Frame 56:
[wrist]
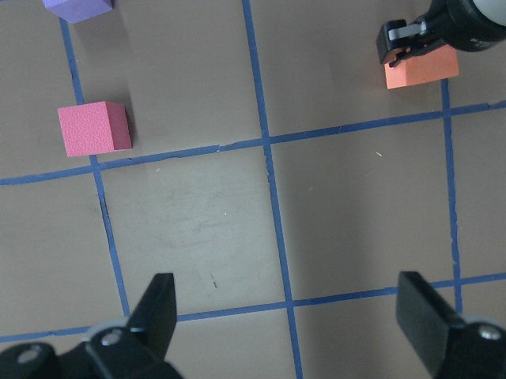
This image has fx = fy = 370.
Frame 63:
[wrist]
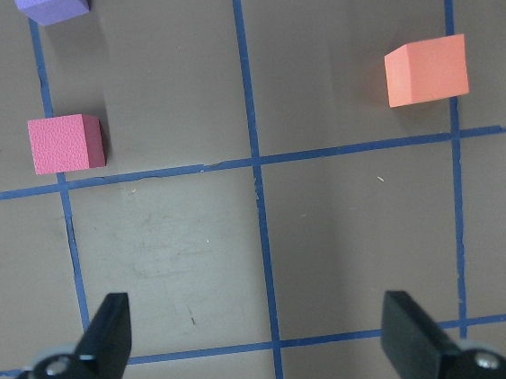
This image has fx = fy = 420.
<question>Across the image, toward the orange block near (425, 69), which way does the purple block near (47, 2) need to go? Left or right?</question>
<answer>right</answer>
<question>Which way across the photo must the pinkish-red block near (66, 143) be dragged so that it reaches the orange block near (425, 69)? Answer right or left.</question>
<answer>right</answer>
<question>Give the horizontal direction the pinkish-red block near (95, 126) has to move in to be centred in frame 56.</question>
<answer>right</answer>
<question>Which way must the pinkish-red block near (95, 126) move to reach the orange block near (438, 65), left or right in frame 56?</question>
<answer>right</answer>
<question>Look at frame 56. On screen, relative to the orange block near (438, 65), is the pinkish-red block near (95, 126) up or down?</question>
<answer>down</answer>
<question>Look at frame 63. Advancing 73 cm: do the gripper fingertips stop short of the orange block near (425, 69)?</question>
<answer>no</answer>
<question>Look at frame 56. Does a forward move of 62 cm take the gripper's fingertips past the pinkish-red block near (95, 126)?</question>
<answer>yes</answer>
